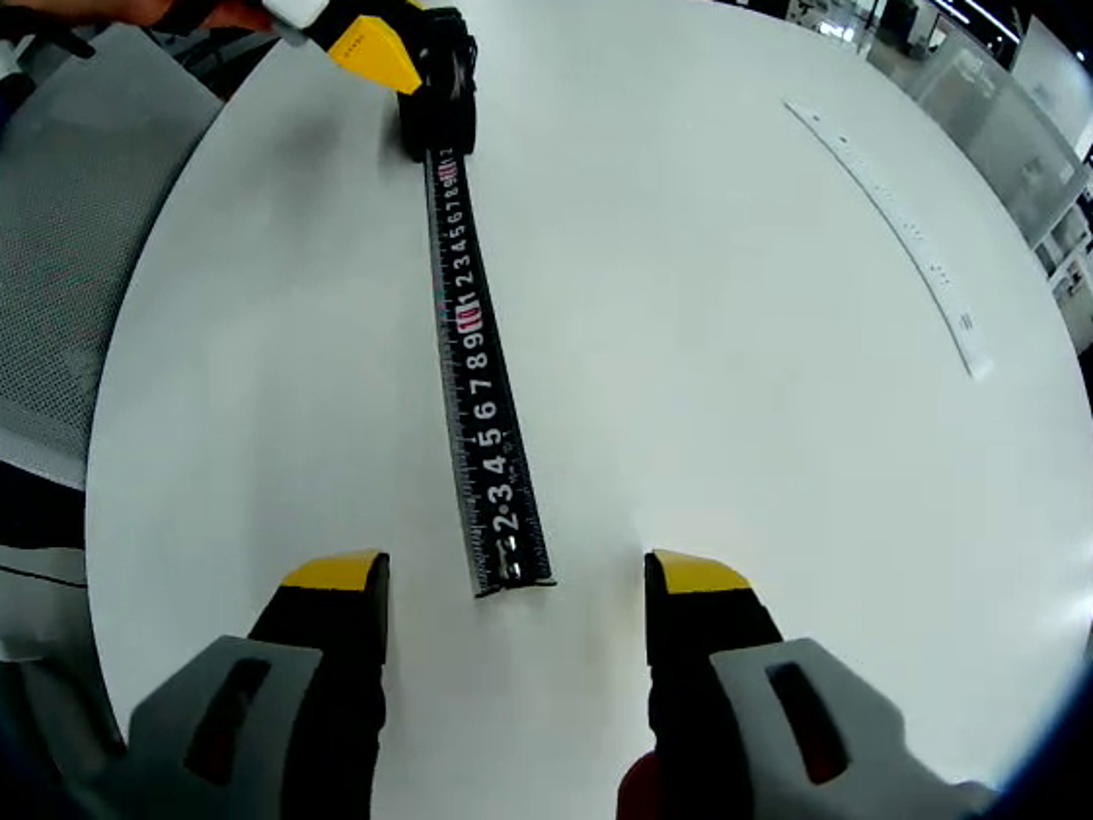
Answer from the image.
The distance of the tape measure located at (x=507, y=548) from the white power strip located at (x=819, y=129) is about seventeen inches.
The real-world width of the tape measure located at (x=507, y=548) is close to one inch.
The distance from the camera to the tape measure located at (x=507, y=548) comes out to five inches.
